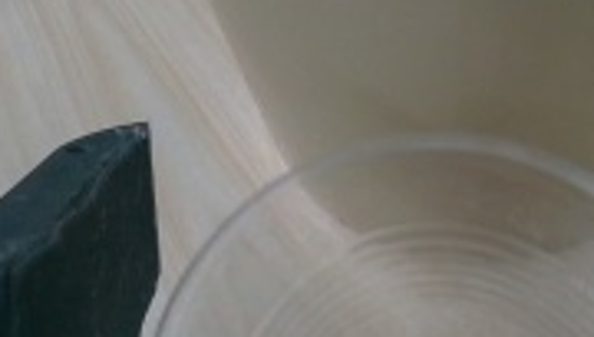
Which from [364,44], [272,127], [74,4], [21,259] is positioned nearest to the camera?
[21,259]

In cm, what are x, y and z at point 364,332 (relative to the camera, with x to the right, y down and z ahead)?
(1.7, 3.9, 17.7)

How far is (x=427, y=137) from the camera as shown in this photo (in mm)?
147

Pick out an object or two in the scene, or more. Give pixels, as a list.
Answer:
- clear plastic cup [457, 269]

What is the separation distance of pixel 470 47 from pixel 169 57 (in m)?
0.158

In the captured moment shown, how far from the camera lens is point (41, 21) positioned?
280mm

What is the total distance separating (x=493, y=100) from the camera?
13.1cm

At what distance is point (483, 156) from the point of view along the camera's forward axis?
0.145m

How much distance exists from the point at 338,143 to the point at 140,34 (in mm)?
128

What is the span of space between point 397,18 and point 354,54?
17mm

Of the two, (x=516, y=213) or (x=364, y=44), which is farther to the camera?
(x=516, y=213)

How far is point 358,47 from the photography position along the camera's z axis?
13.2 centimetres

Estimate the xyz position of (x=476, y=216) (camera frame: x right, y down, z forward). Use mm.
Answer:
(42, 11, 166)

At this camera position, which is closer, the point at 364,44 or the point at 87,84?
the point at 364,44

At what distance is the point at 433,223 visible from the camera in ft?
0.569

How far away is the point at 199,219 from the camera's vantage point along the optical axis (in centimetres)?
21.5

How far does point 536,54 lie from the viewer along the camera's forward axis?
0.389 feet

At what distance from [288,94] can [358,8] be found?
1.88 inches
